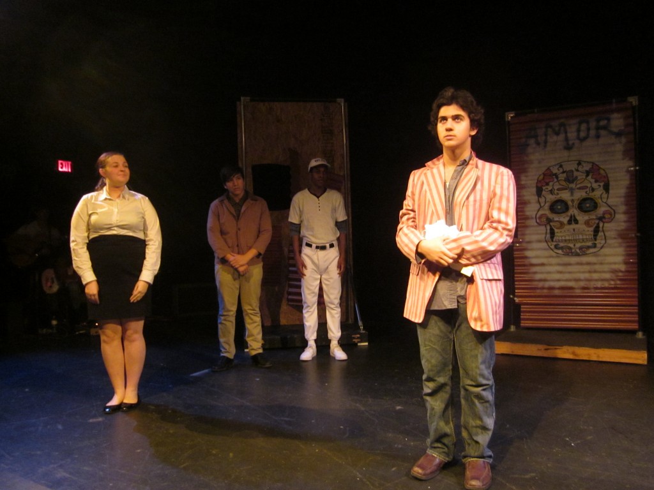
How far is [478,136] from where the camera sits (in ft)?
7.80

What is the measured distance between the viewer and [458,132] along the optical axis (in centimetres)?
223

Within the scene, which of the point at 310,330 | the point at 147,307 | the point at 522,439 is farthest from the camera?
the point at 310,330

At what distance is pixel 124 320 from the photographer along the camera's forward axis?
338cm

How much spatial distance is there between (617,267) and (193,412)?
386 centimetres

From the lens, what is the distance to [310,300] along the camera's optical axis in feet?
15.6

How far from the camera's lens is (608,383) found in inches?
149

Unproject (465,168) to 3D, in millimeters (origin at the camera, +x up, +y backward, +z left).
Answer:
(325, -2291, -592)

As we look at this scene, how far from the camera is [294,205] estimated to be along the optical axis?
4.80m

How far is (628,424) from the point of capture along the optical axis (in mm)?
2951

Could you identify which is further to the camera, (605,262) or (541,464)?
(605,262)

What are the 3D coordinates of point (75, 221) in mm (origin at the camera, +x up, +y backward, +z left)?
(142, -3279, 1536)

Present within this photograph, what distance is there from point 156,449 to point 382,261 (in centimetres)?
421

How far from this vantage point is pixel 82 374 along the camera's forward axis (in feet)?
14.5

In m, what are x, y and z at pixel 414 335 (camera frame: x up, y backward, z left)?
(-0.96, -5.68, -0.93)

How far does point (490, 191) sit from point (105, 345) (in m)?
2.51

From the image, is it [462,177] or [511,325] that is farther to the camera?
[511,325]

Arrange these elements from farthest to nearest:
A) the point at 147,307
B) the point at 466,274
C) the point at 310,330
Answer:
the point at 310,330 > the point at 147,307 > the point at 466,274

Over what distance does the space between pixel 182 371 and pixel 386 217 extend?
10.1 feet

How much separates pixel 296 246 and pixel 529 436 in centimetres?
255

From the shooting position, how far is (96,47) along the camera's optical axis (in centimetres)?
595

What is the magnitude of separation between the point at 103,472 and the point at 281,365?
84.2 inches

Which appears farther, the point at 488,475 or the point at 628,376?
the point at 628,376
